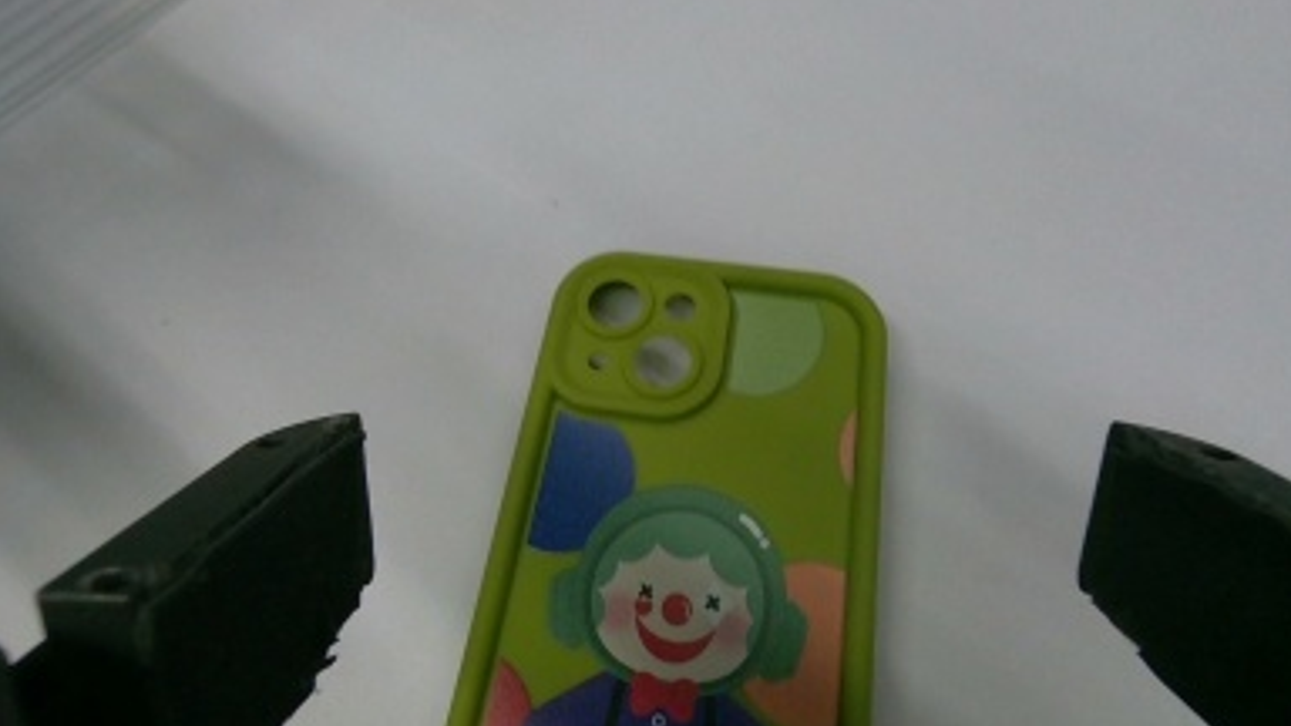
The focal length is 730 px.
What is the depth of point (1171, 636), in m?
0.079
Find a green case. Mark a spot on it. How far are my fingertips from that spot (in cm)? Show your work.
Where the fingertips would meet: pixel (709, 425), depth ≈ 11.2 cm
Green case: pixel (670, 657), depth ≈ 13.6 cm
Ahead = object depth - fingertip depth = 13.6 - 11.2 = 2.4 cm
Right of the fingertips ≈ -0.5 cm
Down from the fingertips ≈ 4.5 cm
Straight-line distance = √(ahead² + right² + down²) = √(2.4² + (-0.5)² + 4.5²) = 5.1 cm
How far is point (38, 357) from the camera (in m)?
0.188
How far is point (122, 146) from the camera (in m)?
0.218
